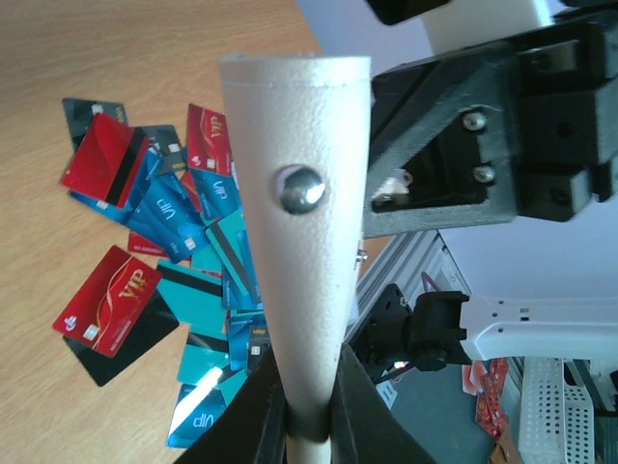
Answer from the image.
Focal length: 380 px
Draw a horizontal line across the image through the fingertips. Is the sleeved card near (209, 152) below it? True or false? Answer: false
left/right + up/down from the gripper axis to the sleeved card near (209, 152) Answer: left 0.118m, down 0.039m
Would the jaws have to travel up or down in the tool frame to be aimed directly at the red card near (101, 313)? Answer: down
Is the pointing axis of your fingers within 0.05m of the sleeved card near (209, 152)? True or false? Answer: false
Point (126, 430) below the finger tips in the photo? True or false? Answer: true
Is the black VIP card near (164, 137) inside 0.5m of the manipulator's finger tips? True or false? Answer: true
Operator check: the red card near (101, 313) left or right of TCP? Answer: left
